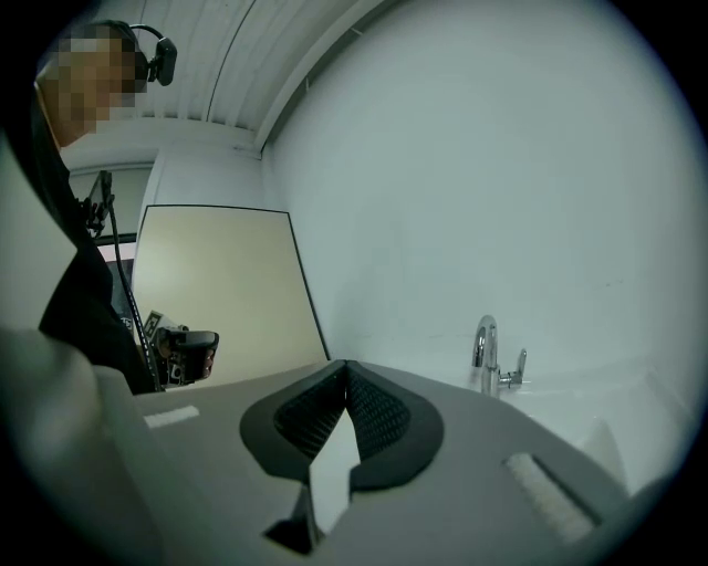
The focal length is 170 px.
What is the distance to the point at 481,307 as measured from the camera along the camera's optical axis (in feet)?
1.28

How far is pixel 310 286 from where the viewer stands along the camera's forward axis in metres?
0.99

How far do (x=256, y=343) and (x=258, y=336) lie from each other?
0.111ft

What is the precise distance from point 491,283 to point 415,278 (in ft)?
0.76

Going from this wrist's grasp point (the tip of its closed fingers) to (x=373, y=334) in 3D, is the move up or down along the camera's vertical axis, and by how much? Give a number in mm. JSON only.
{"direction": "down", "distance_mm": 177}

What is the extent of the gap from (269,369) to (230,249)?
2.165 ft

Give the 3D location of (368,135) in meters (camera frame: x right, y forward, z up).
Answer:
(0.091, 0.599, 0.637)

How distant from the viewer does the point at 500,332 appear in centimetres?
35.1

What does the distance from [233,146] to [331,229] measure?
1633 millimetres

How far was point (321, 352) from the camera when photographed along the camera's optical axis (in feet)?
2.92

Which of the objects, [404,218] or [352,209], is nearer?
[404,218]

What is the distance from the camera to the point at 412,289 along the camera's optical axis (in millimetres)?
543

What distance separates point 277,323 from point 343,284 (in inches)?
15.73

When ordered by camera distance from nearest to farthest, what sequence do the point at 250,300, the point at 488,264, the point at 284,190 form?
the point at 488,264
the point at 250,300
the point at 284,190

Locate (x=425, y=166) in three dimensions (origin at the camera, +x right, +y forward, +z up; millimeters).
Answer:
(254, 461, 375)

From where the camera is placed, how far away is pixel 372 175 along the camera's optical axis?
0.61 metres

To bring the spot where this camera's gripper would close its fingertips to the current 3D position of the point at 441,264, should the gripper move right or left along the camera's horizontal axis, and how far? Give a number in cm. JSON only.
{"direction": "right", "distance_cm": 29.1}

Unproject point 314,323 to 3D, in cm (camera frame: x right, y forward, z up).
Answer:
(-19.5, 94.0, -25.4)

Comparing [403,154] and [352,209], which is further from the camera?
[352,209]

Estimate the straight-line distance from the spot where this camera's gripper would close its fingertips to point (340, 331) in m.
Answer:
0.75

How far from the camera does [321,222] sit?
0.88 m

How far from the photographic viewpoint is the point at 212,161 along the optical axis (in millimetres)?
1121

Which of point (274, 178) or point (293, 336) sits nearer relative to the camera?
point (293, 336)

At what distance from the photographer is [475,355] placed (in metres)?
0.26

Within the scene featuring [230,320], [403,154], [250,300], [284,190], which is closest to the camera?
[403,154]

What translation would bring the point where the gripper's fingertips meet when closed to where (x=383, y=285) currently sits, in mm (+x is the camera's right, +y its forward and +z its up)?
(140, 521, 30)

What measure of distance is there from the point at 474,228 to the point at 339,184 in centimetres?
63.3
